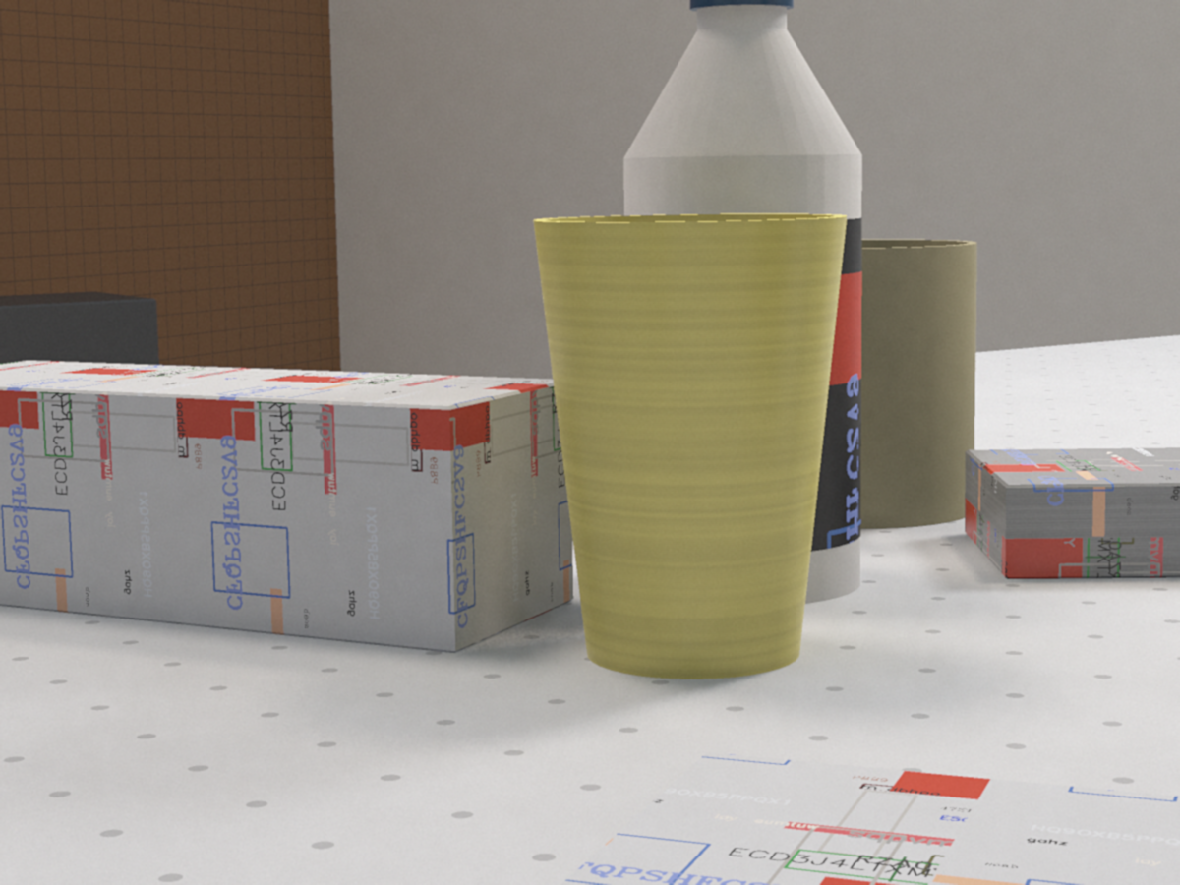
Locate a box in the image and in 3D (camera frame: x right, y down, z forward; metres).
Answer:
[284, 501], at (-0.082, 0.016, 0.535)

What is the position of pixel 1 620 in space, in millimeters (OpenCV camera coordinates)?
(-167, 51, 565)

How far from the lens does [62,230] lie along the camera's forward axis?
13.711ft

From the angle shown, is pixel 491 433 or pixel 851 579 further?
pixel 851 579

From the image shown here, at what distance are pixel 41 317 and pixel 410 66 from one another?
156.7 centimetres

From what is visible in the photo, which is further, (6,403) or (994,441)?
(994,441)

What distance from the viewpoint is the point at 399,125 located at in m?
4.84

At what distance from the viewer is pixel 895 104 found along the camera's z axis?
4197mm

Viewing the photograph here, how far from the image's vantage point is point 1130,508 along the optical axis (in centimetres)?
59.6

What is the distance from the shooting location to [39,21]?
13.428ft

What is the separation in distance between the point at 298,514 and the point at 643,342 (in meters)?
0.12

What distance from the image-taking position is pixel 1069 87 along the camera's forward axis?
4007 mm

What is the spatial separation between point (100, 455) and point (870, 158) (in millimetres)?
3800

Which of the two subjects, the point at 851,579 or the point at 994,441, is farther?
the point at 994,441

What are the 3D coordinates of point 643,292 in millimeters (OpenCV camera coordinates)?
(13, -35, 468)

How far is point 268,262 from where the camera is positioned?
4760 millimetres

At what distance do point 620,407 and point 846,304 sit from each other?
0.12 metres

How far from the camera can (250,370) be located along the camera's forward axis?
613 millimetres
